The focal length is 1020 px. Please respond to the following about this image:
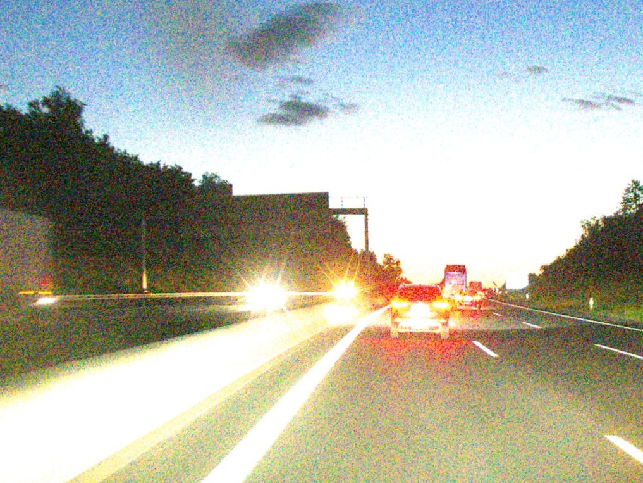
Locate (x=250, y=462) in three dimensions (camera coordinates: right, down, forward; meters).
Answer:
(-0.63, 1.85, 9.03)

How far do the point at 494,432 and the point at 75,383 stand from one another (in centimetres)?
453

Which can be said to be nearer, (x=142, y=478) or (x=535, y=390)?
(x=142, y=478)

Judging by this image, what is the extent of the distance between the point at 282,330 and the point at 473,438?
13.9 meters

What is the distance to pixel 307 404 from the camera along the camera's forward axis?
13.4 metres

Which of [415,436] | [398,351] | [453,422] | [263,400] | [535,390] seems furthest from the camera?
[398,351]

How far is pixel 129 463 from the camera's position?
8936 millimetres

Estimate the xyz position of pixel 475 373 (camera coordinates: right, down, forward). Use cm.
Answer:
(283, 232, 1860)

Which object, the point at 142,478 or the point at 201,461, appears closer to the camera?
the point at 142,478

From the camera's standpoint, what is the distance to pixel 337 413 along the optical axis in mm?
12428

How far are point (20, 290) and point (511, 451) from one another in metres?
33.1

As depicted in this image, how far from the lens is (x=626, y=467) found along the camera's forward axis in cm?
877

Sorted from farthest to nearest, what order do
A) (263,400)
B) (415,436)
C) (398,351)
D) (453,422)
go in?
(398,351) → (263,400) → (453,422) → (415,436)

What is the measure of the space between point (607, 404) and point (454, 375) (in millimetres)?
4821

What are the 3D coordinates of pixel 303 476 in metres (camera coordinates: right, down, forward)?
(-0.15, 1.85, 8.43)

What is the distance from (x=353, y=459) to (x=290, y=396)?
5084 millimetres

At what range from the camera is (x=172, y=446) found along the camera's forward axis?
9876 millimetres

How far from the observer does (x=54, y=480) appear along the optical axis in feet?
24.6

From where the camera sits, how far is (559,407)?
13238mm

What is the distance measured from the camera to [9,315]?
39194mm

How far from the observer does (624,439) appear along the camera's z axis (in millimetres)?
10454

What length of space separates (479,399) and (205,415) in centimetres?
418

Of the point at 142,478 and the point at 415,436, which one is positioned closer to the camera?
the point at 142,478
